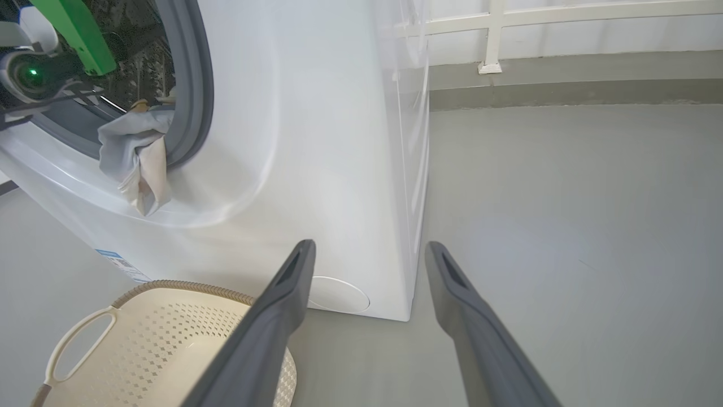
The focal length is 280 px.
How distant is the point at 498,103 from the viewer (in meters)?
0.826

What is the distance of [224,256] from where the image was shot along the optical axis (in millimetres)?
392

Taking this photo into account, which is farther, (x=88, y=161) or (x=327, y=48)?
(x=88, y=161)

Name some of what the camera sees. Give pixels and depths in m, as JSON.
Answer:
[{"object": "round white cap", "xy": [338, 293], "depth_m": 0.393}, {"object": "grey rubber gasket", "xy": [197, 85], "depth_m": 0.223}, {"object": "grey floor", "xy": [565, 226], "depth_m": 0.498}, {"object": "washing machine", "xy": [316, 141], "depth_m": 0.214}, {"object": "blue label", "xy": [122, 263], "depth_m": 0.501}]

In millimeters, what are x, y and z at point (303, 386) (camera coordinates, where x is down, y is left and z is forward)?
(267, 85, 391)

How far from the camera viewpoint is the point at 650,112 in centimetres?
68.9

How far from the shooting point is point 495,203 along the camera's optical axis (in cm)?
57.0

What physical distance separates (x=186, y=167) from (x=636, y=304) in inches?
24.66

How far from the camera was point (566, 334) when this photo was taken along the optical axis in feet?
1.220

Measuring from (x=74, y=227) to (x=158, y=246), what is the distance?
0.568 feet

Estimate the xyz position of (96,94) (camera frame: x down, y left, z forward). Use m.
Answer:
(-0.149, 0.368, 0.360)

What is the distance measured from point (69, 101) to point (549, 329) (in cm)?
71.3

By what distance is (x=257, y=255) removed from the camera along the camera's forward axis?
365 millimetres

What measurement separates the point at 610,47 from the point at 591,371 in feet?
3.220

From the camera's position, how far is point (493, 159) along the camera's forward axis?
671 mm

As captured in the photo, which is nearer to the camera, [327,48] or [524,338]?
[327,48]

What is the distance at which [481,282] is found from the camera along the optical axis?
0.454m

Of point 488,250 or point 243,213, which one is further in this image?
point 488,250
